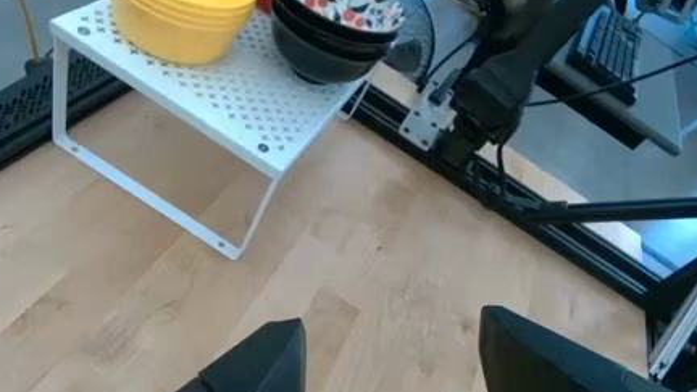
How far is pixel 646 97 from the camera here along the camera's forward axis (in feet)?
3.71

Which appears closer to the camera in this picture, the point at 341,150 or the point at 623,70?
the point at 341,150

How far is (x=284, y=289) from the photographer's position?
507 mm

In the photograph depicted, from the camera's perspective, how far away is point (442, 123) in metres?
0.79

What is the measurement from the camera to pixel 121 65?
412 mm

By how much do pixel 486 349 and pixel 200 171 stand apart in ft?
1.64

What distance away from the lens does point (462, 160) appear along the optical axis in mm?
743

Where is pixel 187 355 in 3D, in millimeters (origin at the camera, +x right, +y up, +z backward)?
(-133, -133, -423)

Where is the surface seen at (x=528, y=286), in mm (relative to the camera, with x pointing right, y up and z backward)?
(232, -117, -671)

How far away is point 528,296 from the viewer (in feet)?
2.16

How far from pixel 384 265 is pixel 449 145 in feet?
0.76

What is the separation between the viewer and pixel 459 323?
1.889 ft

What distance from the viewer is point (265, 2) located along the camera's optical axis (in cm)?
54.6

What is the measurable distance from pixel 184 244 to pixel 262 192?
117mm

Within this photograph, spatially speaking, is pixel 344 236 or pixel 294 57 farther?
pixel 344 236

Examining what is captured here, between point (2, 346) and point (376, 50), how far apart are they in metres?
0.37

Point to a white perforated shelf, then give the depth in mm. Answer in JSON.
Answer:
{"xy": [223, 116], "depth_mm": 424}
